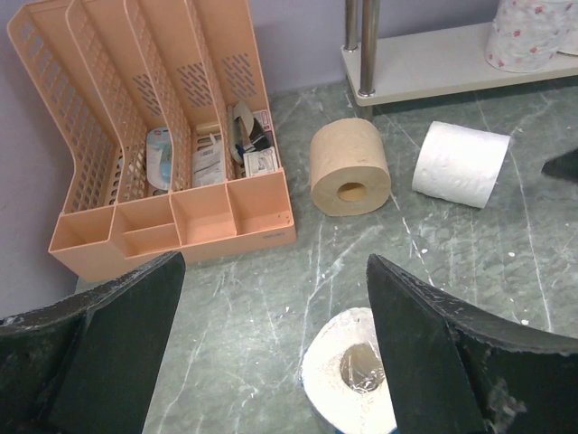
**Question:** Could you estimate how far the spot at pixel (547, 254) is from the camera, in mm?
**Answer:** 463

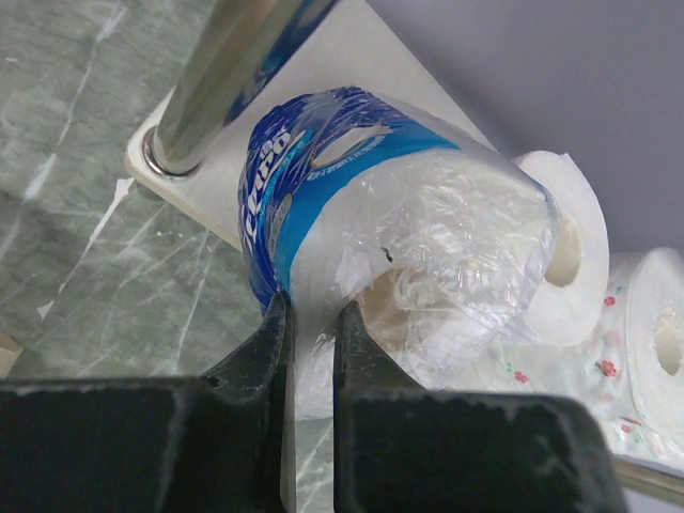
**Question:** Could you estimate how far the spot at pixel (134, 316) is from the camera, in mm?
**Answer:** 258

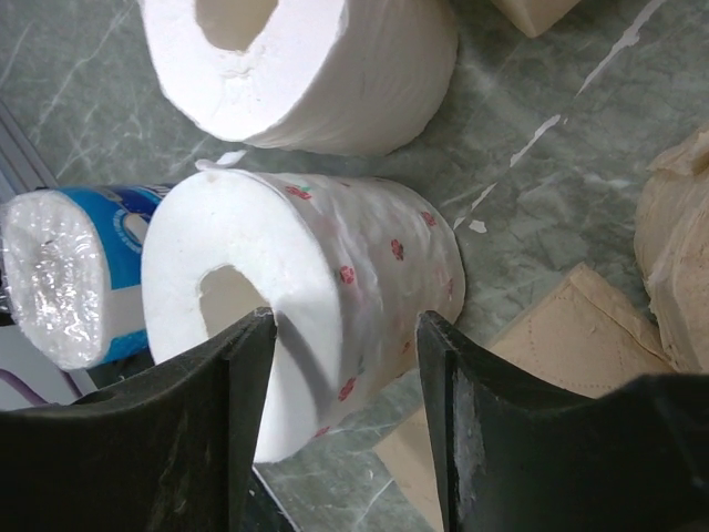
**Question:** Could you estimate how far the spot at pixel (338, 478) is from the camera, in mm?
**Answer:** 299

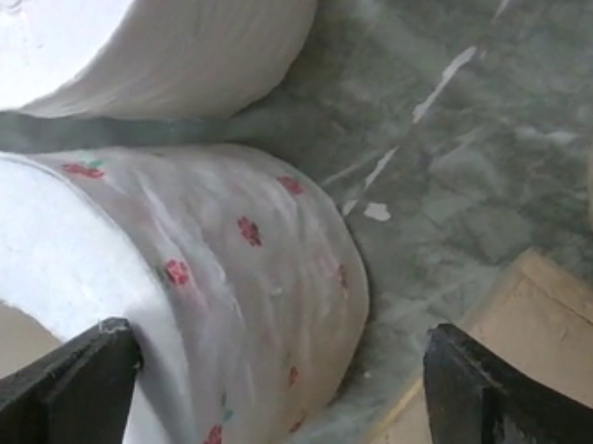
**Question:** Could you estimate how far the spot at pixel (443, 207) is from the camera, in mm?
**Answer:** 239

